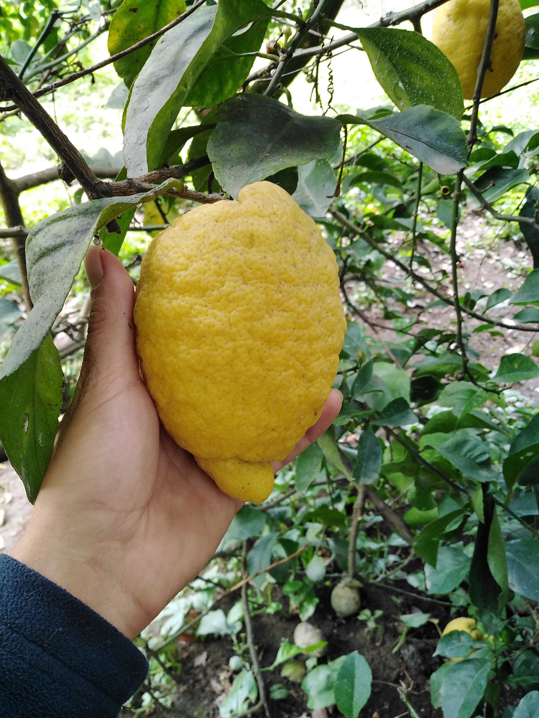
Prompt: Of the two, the spot at pixel [106, 463] and the large yellow lemon at pixel [240, 332], which is closest to the camera? Tell me briefly.
Response: Going with the large yellow lemon at pixel [240, 332].

Prompt: What's the depth of the spot at pixel [66, 478] in this frame? Tell me briefly.
Response: Somewhere near 34.1 centimetres.

Prompt: Give me the direct distance from the large yellow lemon at pixel [240, 332] to the dark green leaf at pixel [265, 141]. Tell me briefly.
Response: Estimated: 8.9 centimetres.

Prompt: How far off is the dark green leaf at pixel [265, 141] from whoever took this picture? Tell me briefly.
Response: Roughly 29.1 centimetres from the viewpoint.

Prompt: What's the distance between the spot at pixel [196, 427] and the spot at pixel [106, 463]? Tell me briefly.
Response: It's about 6.8 centimetres.

Prompt: Under 58 centimetres from the camera, the spot at pixel [97, 539]? True or false?
Response: true

Prompt: How far off is the spot at pixel [66, 478] from the spot at pixel [97, 539]? Tell me briefly.
Response: They're about 4.2 centimetres apart.

Prompt: How far from the camera would you say the spot at pixel [196, 427] is? Tell me briefly.
Response: That's 31.5 centimetres.

